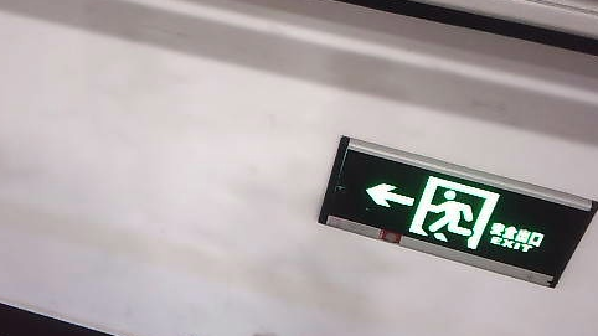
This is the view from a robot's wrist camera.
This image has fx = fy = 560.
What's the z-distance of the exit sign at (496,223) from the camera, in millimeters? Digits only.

874

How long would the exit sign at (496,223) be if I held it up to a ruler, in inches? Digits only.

15.2

